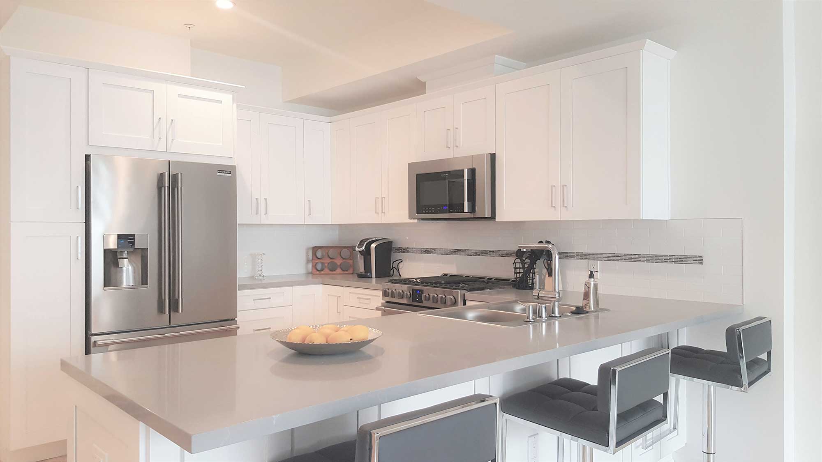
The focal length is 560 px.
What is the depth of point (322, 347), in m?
1.69
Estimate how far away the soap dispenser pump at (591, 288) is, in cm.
266.4
